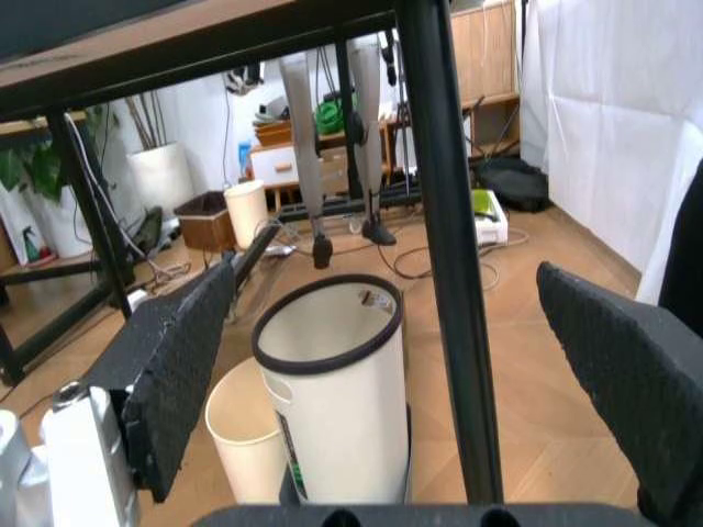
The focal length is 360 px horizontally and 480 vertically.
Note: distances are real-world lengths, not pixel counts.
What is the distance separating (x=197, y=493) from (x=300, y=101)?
904 mm

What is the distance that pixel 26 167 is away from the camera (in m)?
2.419

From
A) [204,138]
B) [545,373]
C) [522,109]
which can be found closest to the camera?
[545,373]

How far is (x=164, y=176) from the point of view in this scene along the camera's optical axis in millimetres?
2544

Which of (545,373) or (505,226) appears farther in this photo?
(505,226)

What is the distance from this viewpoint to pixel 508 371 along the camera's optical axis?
3.324 ft

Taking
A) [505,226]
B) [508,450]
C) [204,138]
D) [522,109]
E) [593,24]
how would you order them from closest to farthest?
[508,450]
[593,24]
[505,226]
[522,109]
[204,138]

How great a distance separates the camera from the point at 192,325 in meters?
0.090

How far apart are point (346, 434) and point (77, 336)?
176.1 centimetres

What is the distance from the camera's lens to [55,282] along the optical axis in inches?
93.65

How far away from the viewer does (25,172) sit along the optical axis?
97.16 inches

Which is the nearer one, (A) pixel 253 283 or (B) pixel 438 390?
(B) pixel 438 390

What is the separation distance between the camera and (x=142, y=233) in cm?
232.3

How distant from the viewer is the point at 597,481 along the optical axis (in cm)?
73.4

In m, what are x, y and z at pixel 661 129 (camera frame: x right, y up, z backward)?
(0.889, 0.293, -1.003)

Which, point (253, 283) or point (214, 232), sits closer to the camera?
point (253, 283)

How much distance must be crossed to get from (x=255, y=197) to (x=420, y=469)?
1578 millimetres

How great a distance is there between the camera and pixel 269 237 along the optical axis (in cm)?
185.1

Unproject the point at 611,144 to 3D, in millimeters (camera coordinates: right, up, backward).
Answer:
(914, 319, -1229)

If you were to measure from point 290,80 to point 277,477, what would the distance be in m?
0.885

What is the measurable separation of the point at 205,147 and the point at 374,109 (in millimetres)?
2022

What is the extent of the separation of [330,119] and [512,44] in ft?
3.686

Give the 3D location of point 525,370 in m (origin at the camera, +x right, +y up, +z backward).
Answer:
(0.501, -0.222, -1.006)
